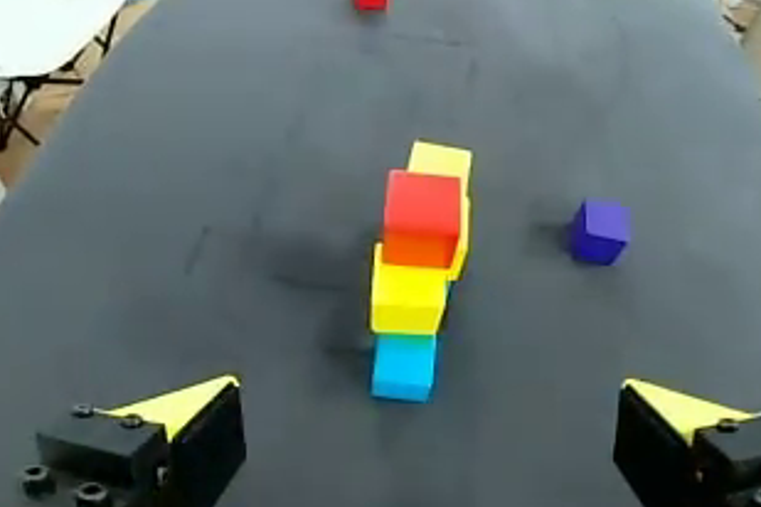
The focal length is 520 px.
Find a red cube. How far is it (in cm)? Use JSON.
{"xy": [422, 210], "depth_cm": 20.9}
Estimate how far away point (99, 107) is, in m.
0.379
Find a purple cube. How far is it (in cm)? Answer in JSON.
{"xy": [597, 237], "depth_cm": 32.4}
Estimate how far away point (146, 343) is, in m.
0.270
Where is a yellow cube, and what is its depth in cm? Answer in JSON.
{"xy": [407, 296], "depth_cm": 21.6}
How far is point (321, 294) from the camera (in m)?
0.308
